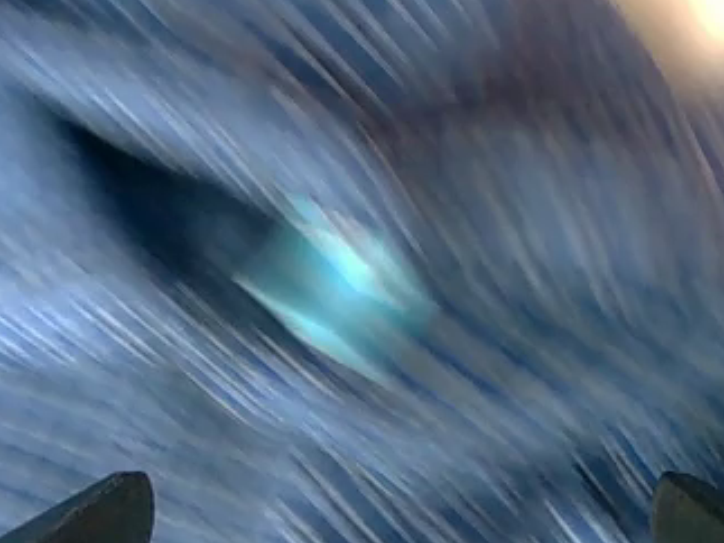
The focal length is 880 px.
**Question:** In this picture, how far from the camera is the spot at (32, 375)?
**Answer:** 0.201 meters

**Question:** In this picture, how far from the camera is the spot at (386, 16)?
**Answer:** 0.162 meters

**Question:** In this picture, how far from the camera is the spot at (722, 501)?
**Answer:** 0.121 meters

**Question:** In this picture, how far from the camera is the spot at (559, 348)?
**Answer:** 0.168 meters

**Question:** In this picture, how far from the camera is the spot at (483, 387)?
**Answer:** 0.169 meters

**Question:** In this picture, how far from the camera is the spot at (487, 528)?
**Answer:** 0.186 meters

